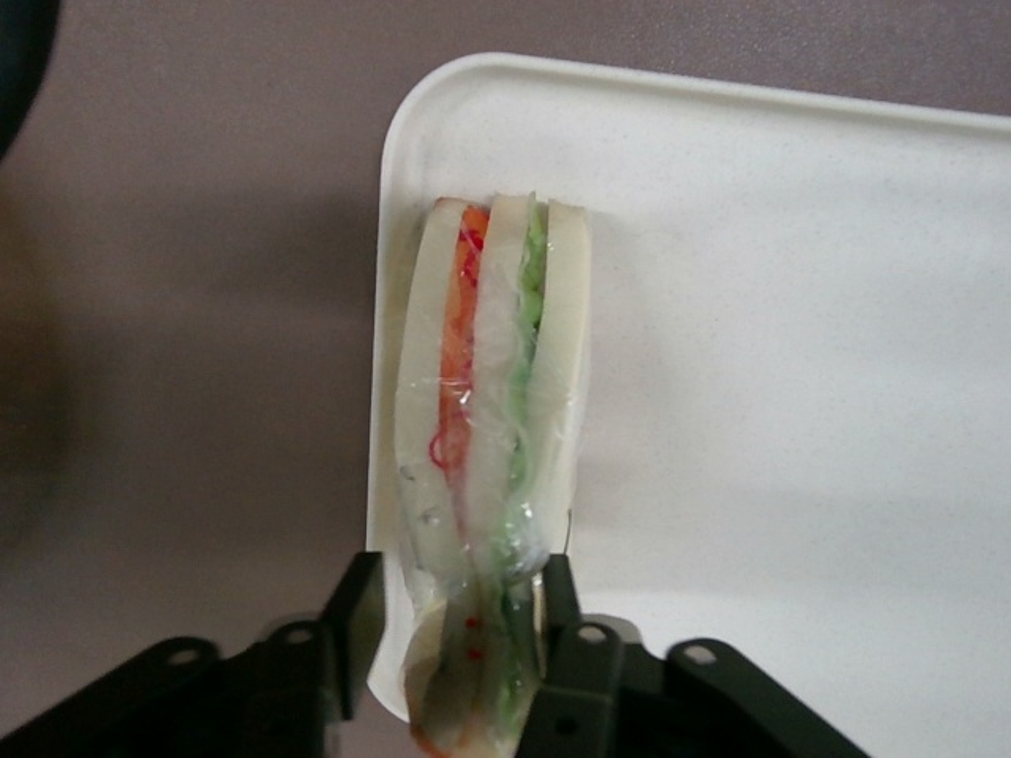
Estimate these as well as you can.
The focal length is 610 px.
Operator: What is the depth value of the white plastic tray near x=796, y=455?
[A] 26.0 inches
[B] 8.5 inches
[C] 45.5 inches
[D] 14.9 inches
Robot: B
